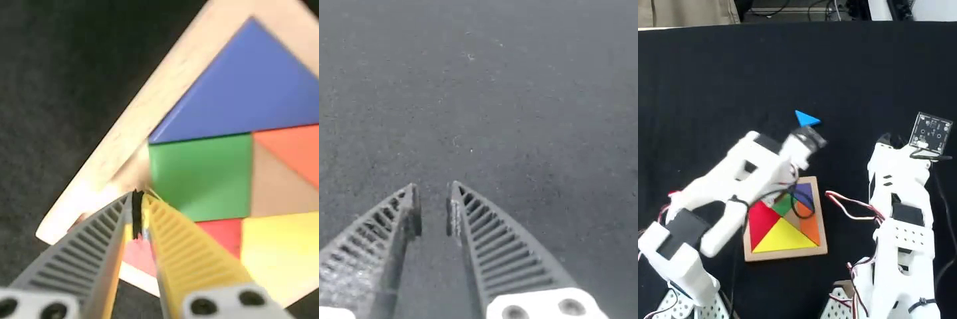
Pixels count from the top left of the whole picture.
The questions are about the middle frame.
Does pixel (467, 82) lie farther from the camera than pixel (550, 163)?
Yes
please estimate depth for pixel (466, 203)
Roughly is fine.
Approximately 126 mm
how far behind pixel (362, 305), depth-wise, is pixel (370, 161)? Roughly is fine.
Approximately 151 mm
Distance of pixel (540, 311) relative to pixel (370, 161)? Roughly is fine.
Approximately 176 mm
